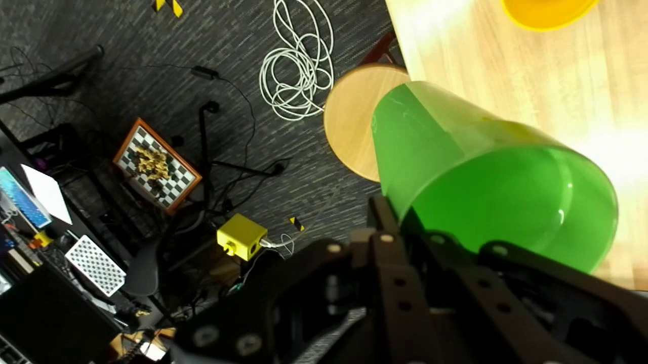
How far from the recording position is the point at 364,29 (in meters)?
1.528

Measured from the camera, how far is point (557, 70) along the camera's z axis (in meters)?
0.484

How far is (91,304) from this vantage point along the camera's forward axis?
2.138 metres

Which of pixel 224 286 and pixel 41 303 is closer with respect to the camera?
pixel 41 303

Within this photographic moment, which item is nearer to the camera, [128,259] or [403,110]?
[403,110]

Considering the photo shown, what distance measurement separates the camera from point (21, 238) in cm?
208.3

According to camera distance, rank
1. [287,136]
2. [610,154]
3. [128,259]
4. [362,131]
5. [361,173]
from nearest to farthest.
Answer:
1. [610,154]
2. [362,131]
3. [361,173]
4. [287,136]
5. [128,259]

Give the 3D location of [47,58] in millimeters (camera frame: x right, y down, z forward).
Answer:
(-1855, -827, 2493)

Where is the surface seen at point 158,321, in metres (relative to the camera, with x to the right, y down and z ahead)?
(-0.911, 0.771, 2.044)

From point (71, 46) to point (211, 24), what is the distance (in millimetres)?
1162

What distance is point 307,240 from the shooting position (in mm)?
2326

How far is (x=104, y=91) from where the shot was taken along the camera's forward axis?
241.6 centimetres

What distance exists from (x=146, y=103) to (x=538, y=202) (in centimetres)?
248.5

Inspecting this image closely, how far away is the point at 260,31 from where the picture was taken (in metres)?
1.730

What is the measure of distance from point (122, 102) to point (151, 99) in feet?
0.928

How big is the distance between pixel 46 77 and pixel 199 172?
1.206 meters

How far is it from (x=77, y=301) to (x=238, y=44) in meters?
1.693

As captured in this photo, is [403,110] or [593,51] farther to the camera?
[593,51]

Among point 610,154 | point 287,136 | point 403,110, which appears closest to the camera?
point 403,110

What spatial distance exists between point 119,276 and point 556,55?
2.067 meters

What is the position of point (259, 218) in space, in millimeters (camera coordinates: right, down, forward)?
(-421, 235, 2405)

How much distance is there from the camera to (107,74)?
91.51 inches

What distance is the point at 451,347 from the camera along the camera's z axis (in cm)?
8.3
